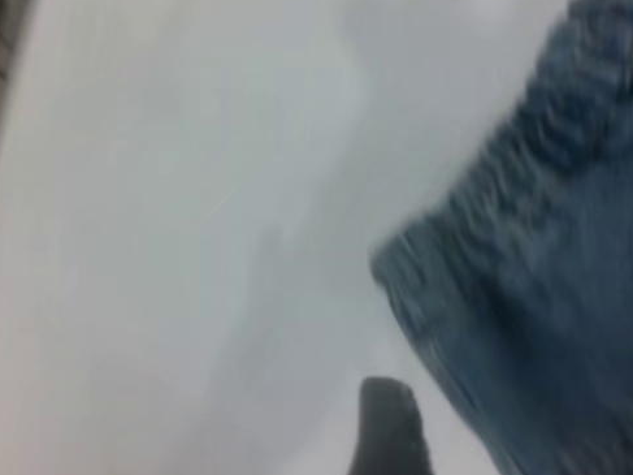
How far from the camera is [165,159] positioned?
48.4 centimetres

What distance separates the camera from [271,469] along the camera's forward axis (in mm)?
388

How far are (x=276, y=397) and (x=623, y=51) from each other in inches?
8.67

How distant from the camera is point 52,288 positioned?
56.6cm

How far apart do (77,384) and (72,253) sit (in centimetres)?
9.2

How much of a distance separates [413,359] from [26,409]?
0.35m

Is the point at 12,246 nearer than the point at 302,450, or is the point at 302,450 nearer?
the point at 302,450

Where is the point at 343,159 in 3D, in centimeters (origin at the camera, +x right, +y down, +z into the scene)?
(1.3, -3.7, 37.9)

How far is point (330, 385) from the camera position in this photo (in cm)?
36.7

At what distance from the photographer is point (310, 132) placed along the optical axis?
1.305 feet

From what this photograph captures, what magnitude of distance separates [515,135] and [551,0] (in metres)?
0.05

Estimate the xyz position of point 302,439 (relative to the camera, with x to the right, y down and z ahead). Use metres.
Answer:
(-0.007, 0.095, 0.376)

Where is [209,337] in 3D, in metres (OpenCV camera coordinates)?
(-0.059, 0.055, 0.434)

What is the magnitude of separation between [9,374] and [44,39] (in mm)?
263

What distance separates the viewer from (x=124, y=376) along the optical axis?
48.8 cm

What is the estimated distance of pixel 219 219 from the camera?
441mm

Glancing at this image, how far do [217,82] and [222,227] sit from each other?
0.09 m

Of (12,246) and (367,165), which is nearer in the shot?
(367,165)

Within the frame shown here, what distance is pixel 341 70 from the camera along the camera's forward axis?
387mm

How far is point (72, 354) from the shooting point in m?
0.54
